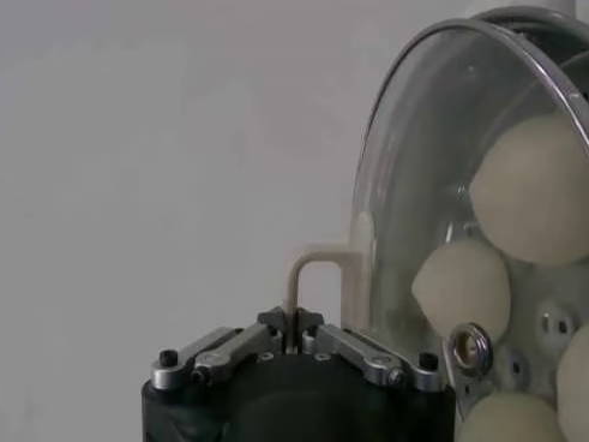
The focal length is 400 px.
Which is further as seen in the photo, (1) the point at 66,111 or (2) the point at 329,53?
(2) the point at 329,53

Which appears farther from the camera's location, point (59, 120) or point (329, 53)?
point (329, 53)

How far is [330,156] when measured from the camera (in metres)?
0.534

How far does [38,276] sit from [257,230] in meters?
0.285

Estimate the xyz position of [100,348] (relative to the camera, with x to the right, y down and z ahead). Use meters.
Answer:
(-0.249, 0.164, 0.486)

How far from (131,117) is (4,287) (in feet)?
0.887

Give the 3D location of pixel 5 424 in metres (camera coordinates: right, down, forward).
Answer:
(-0.368, 0.259, 0.469)

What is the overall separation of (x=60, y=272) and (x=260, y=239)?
0.852 feet

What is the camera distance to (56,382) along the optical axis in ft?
1.569

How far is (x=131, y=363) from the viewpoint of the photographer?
1.608 ft

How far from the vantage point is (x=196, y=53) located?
1.691 feet

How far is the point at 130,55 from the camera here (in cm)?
50.2

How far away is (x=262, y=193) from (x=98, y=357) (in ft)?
0.975

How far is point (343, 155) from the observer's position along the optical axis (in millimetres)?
536

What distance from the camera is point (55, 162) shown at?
48.2 centimetres

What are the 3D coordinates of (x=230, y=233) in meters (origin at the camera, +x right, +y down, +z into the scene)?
(-0.083, 0.016, 0.511)

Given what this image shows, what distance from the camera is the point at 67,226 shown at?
0.483 meters

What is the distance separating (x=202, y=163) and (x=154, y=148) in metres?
0.065

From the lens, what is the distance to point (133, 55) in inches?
19.80

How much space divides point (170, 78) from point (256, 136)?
134mm
